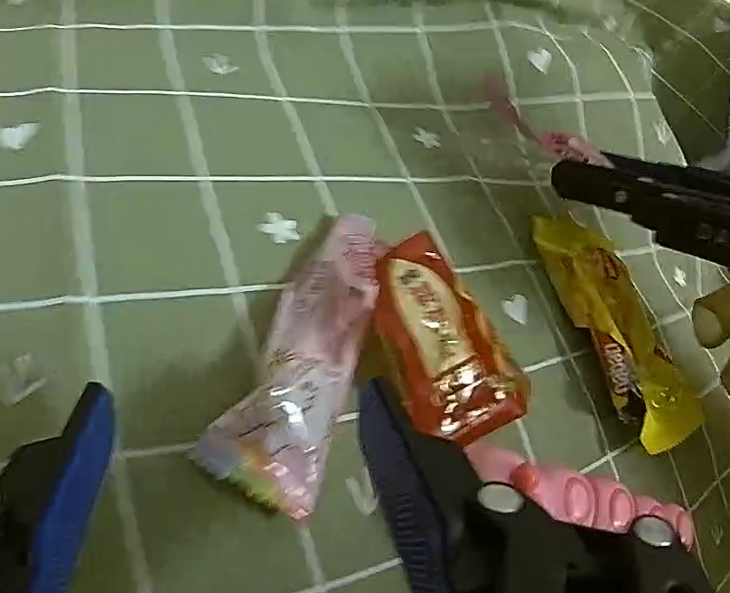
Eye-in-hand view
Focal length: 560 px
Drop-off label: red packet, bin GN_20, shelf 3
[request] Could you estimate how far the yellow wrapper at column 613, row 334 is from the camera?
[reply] 23.9 cm
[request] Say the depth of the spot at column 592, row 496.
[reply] 17.4 cm
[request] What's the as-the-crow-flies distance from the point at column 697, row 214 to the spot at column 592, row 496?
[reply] 10.6 cm
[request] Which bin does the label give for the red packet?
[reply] Bin GN_20
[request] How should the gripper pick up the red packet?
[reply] Close the jaws gently around its sides so the contents aren't crushed.
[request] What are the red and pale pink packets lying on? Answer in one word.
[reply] Cloth
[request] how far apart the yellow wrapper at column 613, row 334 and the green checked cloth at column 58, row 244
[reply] 23.1 cm
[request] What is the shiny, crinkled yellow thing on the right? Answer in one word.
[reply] Wrapper
